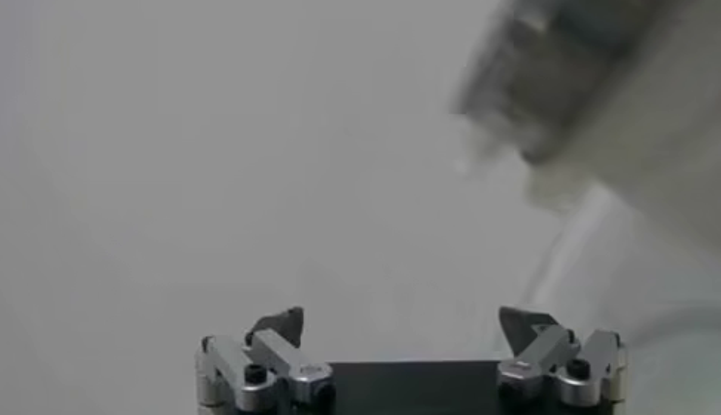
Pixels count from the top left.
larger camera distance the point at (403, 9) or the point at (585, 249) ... the point at (403, 9)
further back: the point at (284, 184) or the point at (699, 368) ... the point at (284, 184)
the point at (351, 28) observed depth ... 66.9 centimetres
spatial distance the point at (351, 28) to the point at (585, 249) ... 41.9 centimetres
